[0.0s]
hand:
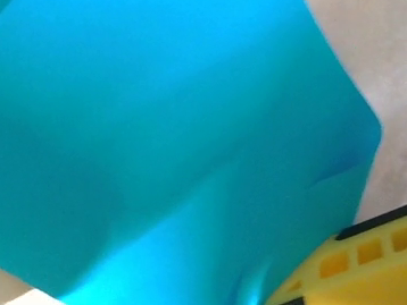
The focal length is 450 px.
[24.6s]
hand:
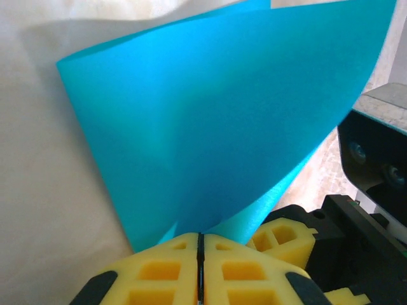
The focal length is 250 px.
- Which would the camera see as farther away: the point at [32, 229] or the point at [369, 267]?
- The point at [369, 267].
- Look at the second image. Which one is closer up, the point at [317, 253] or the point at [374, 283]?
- The point at [374, 283].
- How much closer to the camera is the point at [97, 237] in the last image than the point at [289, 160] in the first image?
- 56mm.
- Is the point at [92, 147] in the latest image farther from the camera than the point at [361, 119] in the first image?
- Nope.
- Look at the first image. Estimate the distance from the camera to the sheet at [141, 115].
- Approx. 103mm.
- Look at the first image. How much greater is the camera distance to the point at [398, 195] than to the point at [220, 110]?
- Approx. 60mm.
